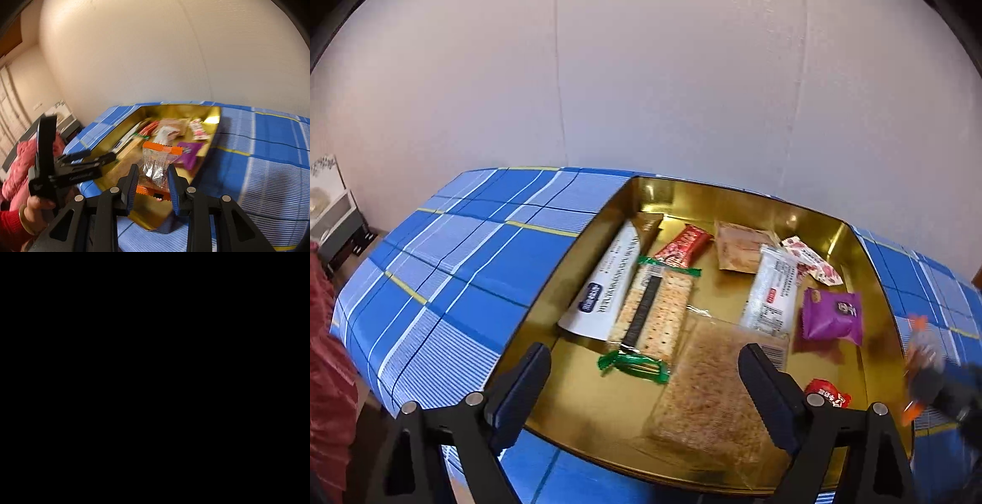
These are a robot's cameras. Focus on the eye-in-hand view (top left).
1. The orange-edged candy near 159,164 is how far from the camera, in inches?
Estimated at 4.7 in.
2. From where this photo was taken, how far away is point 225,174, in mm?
Point 225,174 sits about 168 mm away.
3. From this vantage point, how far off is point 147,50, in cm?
Maybe 38.8 cm.
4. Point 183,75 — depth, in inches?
Somewhere near 15.2 in.
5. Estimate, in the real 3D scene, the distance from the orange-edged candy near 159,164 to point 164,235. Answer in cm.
Straight line: 11.8 cm.
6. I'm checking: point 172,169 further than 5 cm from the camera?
Yes
